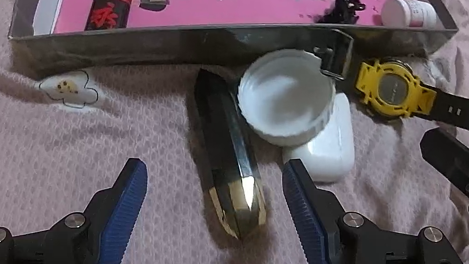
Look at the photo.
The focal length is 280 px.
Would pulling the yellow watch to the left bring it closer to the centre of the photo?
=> yes
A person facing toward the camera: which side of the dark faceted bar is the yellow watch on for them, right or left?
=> left
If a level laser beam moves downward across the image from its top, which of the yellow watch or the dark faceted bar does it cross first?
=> the yellow watch
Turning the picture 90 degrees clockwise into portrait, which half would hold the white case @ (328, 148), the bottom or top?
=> bottom
